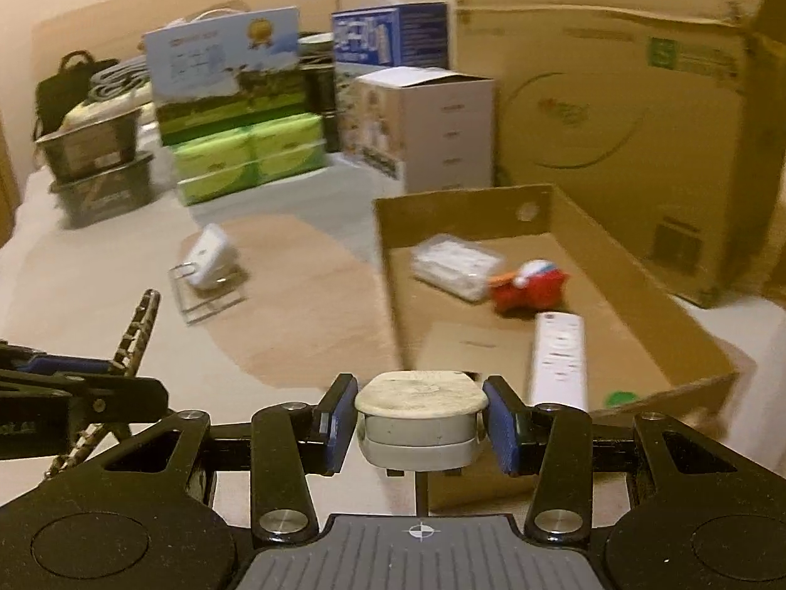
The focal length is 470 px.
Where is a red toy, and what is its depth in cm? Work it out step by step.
Position in the image: (534, 285)
Opposite edges: (489, 289), (563, 283)
Apparent span = √((563 - 489)² + (289 - 283)²) = 74 px
Real span ≈ 6.5 cm
Depth = focal length · real span / apparent span = 470 · 6.5 / 74 = 41.3 cm
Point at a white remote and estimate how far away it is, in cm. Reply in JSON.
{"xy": [559, 350], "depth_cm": 35.3}
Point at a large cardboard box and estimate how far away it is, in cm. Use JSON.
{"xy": [635, 36], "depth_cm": 36.4}
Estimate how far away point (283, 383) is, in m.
0.354
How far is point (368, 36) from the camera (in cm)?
64.2
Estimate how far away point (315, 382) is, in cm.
35.4
